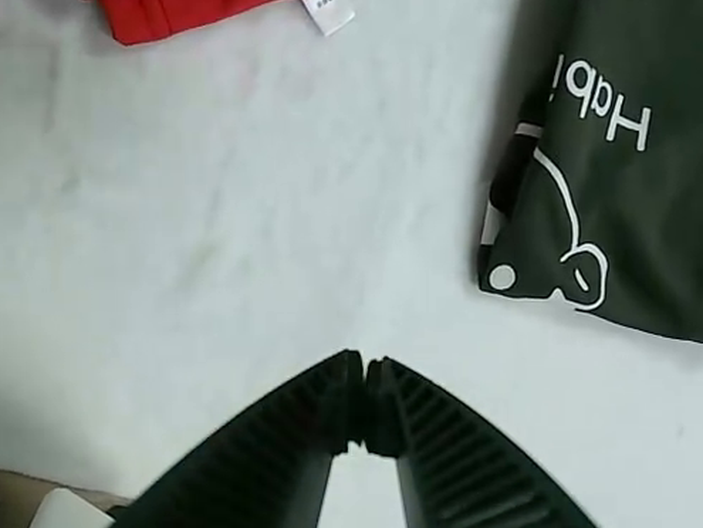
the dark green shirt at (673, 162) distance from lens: 25.3 cm.
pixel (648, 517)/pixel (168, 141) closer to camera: Pixel (168, 141).
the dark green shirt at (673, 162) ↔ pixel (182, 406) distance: 21.4 cm.
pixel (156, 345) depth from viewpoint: 23.4 cm.
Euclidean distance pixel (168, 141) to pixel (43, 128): 3.8 cm.
